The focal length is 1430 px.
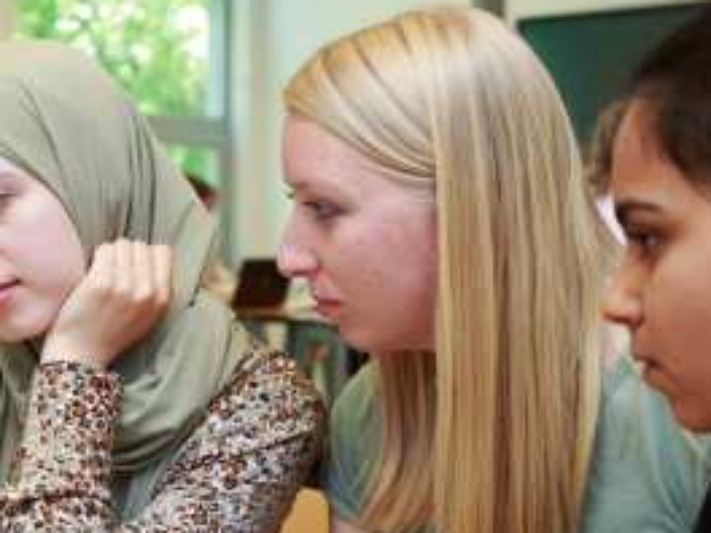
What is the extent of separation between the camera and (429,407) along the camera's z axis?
1250 mm

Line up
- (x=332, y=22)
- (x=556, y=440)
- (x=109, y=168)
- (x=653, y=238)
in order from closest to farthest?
(x=653, y=238)
(x=556, y=440)
(x=109, y=168)
(x=332, y=22)

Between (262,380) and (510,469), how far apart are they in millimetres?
288

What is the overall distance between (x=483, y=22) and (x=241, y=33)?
6.74m

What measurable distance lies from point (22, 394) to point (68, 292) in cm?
12

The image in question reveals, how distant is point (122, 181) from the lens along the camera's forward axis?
141cm

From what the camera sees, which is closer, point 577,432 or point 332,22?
point 577,432

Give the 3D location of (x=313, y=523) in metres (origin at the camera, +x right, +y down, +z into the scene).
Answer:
(-0.04, 0.28, 1.53)

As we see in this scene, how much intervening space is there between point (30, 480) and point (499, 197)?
1.52 feet

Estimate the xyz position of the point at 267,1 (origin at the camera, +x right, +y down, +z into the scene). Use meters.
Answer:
(-0.49, -1.47, 7.92)

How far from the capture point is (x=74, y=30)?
691 cm

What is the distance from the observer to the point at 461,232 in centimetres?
115

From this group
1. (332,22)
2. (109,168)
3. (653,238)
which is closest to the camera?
(653,238)

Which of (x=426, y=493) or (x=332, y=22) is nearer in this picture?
(x=426, y=493)

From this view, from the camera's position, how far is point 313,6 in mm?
7726

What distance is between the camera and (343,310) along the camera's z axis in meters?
1.21

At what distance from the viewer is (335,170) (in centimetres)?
118

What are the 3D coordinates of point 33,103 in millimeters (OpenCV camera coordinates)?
(-309, -156, 1358)

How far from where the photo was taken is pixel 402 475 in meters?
1.24

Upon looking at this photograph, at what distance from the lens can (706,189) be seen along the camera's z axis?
88cm

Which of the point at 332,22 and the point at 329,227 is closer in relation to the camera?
the point at 329,227

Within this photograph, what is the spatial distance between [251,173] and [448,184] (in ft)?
22.3

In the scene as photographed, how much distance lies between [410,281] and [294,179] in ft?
0.43
